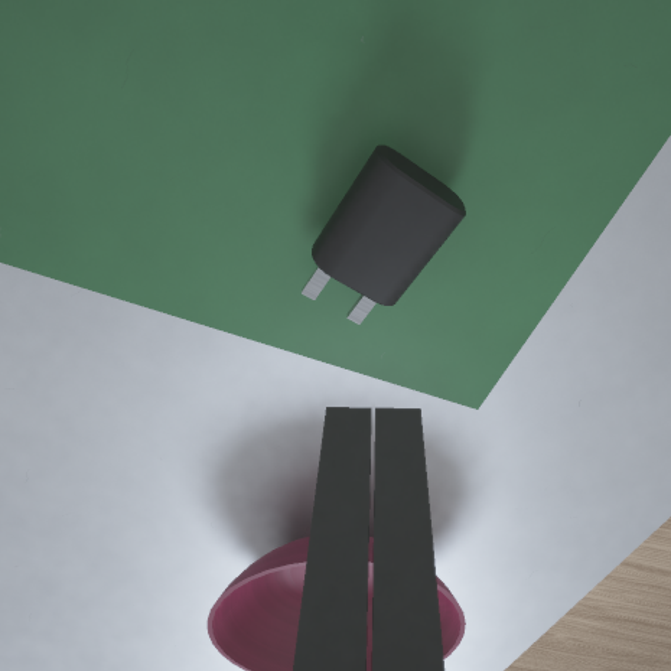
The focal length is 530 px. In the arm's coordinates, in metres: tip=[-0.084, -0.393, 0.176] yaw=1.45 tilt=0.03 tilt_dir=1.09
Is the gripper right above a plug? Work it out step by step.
Plug: pixel (384, 231)
Going straight down, the gripper lands at: (369, 271)
Gap right in the picture ≈ 0.005 m
Gap up in the picture ≈ 0.016 m
Picture right, in the arm's axes = (cos(yaw), sin(yaw)) = (cos(1.45), sin(1.45)) = (0.121, 0.993)
Picture up, in the arm's axes = (-sin(yaw), cos(yaw)) = (-0.993, 0.121)
Move = gap right × picture right + gap up × picture up = 0.005 × (0.121, 0.993) + 0.016 × (-0.993, 0.121) = (-0.015, 0.007) m
Goal = tip + move = (-0.084, -0.393) + (-0.015, 0.007) = (-0.099, -0.386) m
Length of the move = √((-0.015)² + 0.007²) = 0.017 m
Lined up (within 0.02 m)? 0.017 < 0.02, so yes
